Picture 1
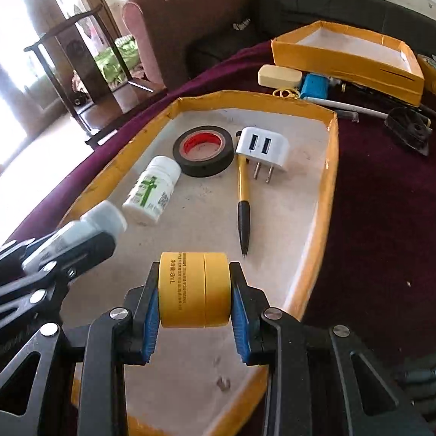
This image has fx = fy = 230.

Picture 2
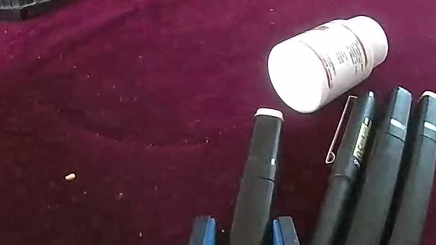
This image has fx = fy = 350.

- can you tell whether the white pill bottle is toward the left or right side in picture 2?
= right
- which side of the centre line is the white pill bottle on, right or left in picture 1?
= left
